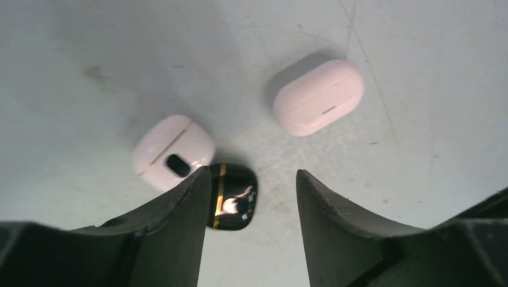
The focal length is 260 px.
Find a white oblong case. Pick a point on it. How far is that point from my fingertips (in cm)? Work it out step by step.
Where the fingertips would meet: pixel (251, 174), depth: about 14.9 cm
White oblong case: pixel (318, 97), depth: about 17.9 cm
Forward = object depth - fingertip depth = 17.9 - 14.9 = 3.0 cm
Right of the fingertips: about 4.6 cm
Down from the fingertips: about -5.0 cm
Total distance = sqrt(forward^2 + right^2 + down^2) = sqrt(3.0^2 + 4.6^2 + (-5.0)^2) = 7.4 cm
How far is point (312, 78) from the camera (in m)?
0.183
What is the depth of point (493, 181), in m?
0.243
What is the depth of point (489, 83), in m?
0.213
